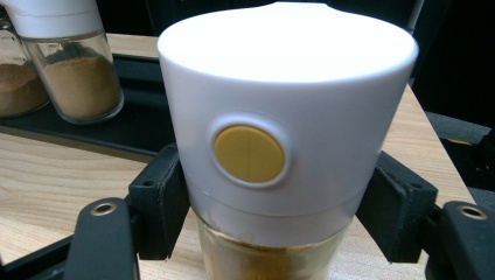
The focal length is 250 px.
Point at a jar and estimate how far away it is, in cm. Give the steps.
Position in the image: (61, 32)
Endpoints: (36, 68), (104, 34)
Apparent size = √((104 − 36)² + (68 − 34)²) = 76 px
Actual size ≈ 5.7 cm
Depth = focal length × actual size ÷ apparent size = 250 × 5.7 ÷ 76 = 18.8 cm
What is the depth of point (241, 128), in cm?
4.4
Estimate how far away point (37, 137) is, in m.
0.220
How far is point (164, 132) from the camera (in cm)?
21.5
